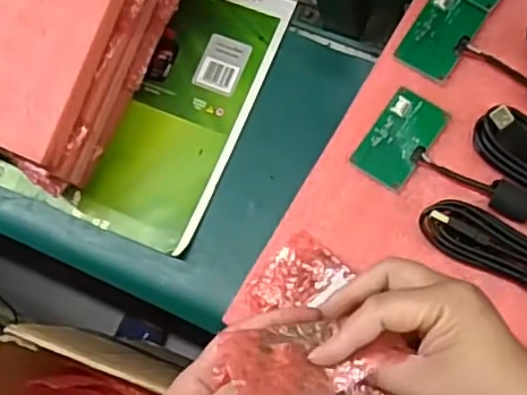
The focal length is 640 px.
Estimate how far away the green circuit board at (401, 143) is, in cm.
47.7
